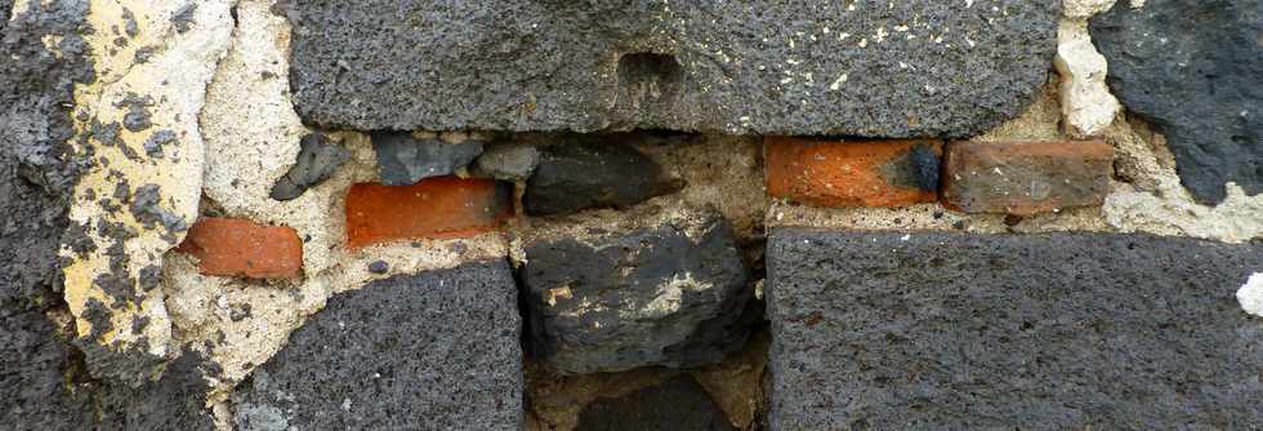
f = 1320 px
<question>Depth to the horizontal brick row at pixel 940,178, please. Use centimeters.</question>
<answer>The distance from the camera to the horizontal brick row at pixel 940,178 is 84.9 centimeters.</answer>
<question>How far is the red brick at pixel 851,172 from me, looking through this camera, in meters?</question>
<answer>In this image, the depth of the red brick at pixel 851,172 is roughly 0.849 meters.</answer>
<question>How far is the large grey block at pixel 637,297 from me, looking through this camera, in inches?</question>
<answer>The large grey block at pixel 637,297 is at a depth of 35.3 inches.</answer>
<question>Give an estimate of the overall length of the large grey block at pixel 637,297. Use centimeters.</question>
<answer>Measured end to end, the large grey block at pixel 637,297 is approximately 15.4 centimeters.</answer>
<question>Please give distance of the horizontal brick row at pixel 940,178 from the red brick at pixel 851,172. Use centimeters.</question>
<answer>The straight-line distance between the horizontal brick row at pixel 940,178 and the red brick at pixel 851,172 is 5.7 centimeters.</answer>
